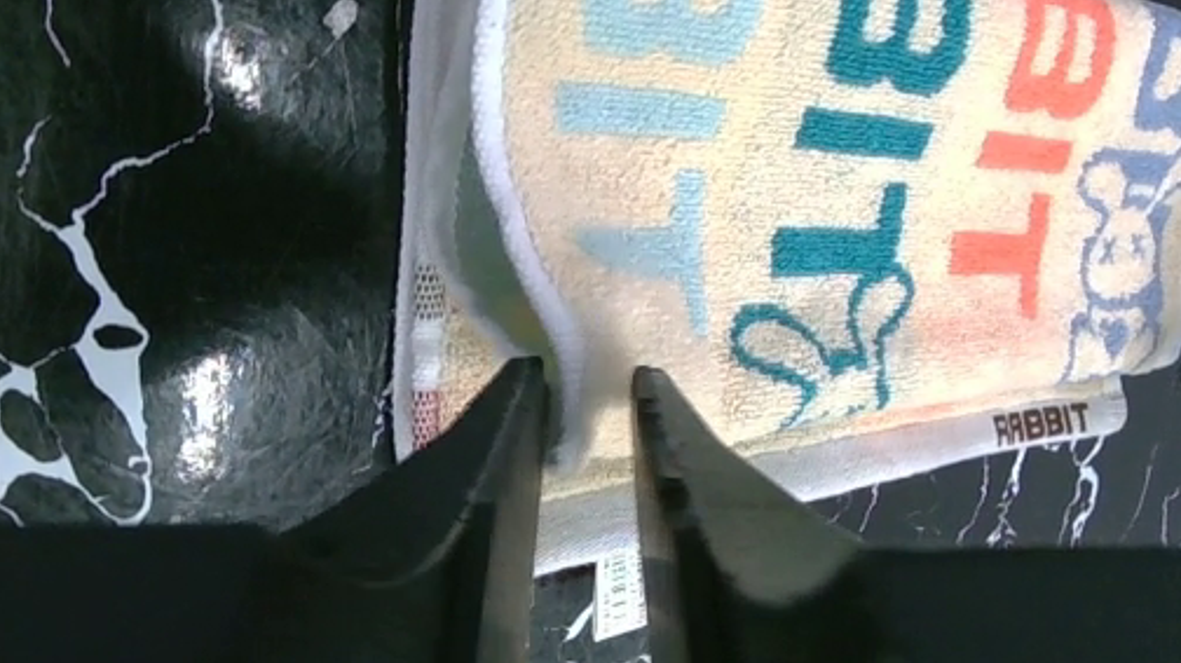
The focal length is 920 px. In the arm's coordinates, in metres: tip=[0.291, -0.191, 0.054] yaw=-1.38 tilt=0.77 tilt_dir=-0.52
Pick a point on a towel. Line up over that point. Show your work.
Towel: pixel (884, 190)
Going straight down, the gripper lands at: (528, 348)
Gap right in the picture ≈ 0.091 m
Gap up in the picture ≈ 0.019 m
Picture right, in the arm's axes = (cos(yaw), sin(yaw)) = (cos(-1.38), sin(-1.38)) = (0.190, -0.982)
Picture up, in the arm's axes = (-sin(yaw), cos(yaw)) = (0.982, 0.190)
Move = gap right × picture right + gap up × picture up = 0.091 × (0.190, -0.982) + 0.019 × (0.982, 0.190) = (0.036, -0.086) m
Target = tip + move = (0.291, -0.191) + (0.036, -0.086) = (0.327, -0.277) m
Length of the move = √(0.036² + (-0.086)²) = 0.093 m
Lined up before the move (within 0.02 m)? 0.093 ≥ 0.02, so no
